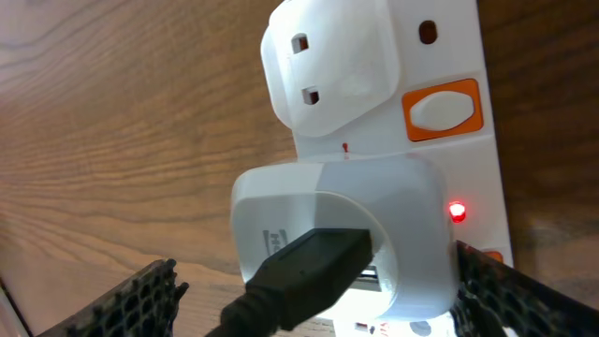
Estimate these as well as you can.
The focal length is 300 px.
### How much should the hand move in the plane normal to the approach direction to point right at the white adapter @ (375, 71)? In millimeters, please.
right by 24 mm; up by 59 mm

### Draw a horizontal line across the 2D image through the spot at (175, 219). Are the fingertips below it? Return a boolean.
true

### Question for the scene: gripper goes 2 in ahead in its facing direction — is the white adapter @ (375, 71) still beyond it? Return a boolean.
false

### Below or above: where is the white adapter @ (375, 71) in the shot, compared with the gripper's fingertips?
above

